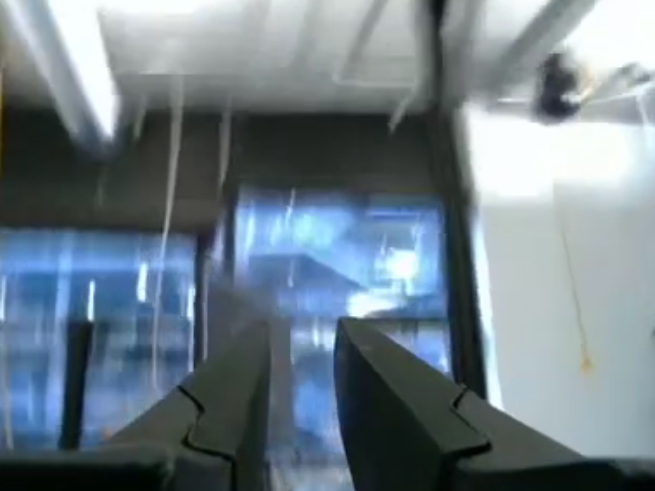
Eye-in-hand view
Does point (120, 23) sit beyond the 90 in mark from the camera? no
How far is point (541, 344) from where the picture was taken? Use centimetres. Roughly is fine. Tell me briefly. The depth of point (541, 344) is 184 cm.
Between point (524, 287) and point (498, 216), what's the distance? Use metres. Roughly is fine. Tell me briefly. The distance from point (524, 287) to point (498, 216) is 0.24 m.
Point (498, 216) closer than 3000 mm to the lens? yes
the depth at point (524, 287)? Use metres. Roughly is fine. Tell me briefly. Point (524, 287) is at a depth of 1.88 m.
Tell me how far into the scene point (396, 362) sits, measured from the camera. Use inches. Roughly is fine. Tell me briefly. Point (396, 362) sits 3 in from the camera.
